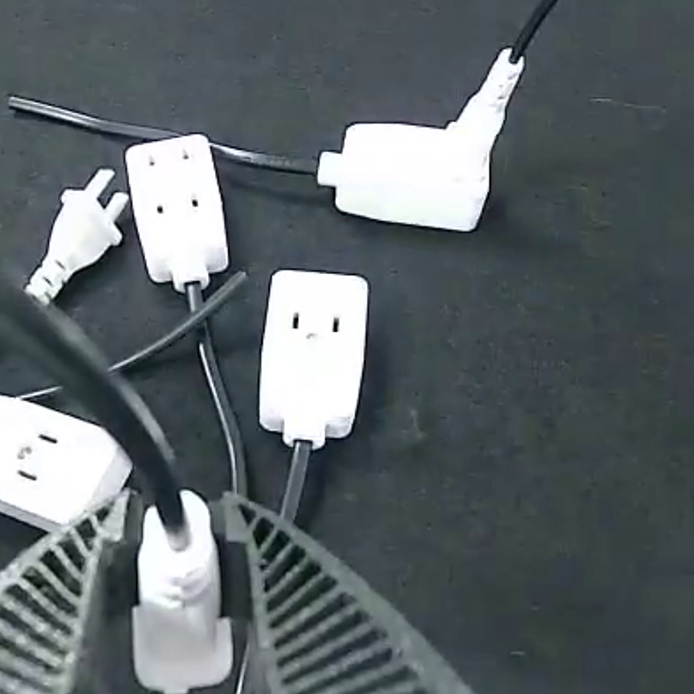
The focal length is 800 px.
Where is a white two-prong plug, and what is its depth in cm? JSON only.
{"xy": [173, 603], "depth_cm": 11.8}
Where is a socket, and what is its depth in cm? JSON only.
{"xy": [313, 347], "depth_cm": 23.4}
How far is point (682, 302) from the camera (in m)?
0.25
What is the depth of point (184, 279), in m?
0.26
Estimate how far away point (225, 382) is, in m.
0.25
